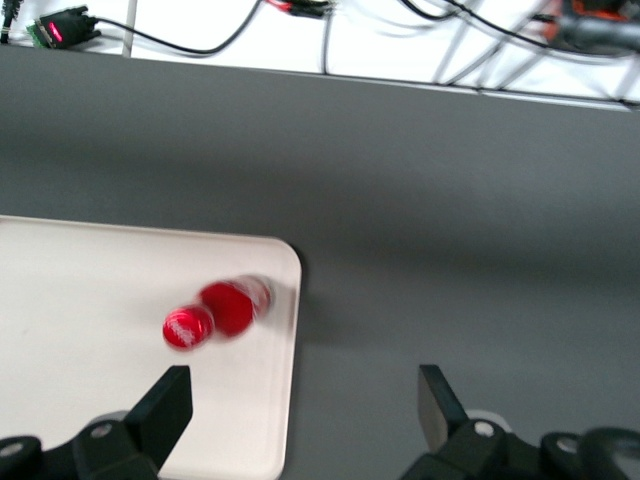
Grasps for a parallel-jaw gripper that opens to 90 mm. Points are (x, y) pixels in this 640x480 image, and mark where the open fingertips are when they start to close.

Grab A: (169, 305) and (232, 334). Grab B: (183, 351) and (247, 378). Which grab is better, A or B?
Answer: A

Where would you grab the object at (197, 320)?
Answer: [[184, 291], [212, 355]]

